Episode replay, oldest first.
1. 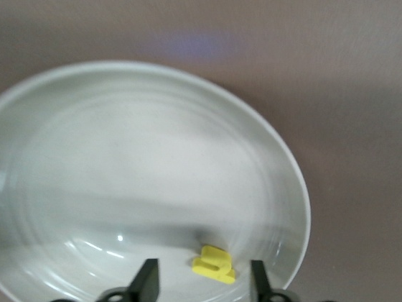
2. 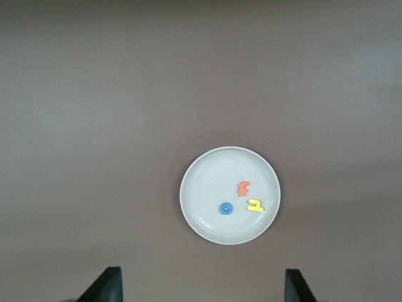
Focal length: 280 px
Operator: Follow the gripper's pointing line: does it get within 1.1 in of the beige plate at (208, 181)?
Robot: yes
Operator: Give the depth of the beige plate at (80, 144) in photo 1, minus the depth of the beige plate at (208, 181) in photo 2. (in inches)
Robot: -16 in
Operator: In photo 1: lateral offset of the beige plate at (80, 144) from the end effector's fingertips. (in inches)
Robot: 3 in left
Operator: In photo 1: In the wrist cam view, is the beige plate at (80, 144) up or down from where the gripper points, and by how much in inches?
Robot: 3 in up
